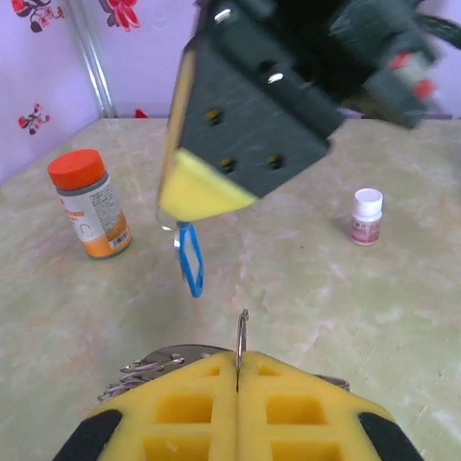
Which is longer in reality, the orange-capped bottle seen at (78, 173) or the small white-capped bottle seen at (366, 216)?
orange-capped bottle
Tell me whether the small white-capped bottle seen at (366, 216) is left or right of the orange-capped bottle seen at (78, 173) in the image.
right
